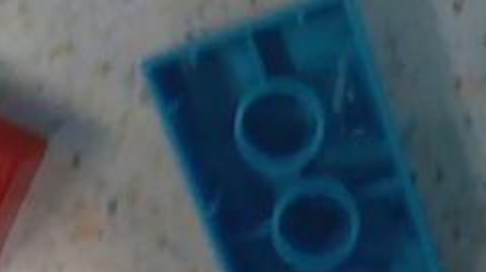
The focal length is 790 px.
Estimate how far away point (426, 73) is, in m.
0.14
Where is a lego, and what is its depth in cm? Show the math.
Location: (273, 109)
Opposite edges: (216, 250), (412, 183)
Size in pixels = √((412 − 216)² + (250 − 183)²) = 207 px
Physical size ≈ 3.1 cm
Distance = focal length × physical size / size in pixels = 790 × 3.1 / 207 = 11.8 cm
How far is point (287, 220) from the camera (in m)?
0.12
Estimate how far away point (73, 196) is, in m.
0.14
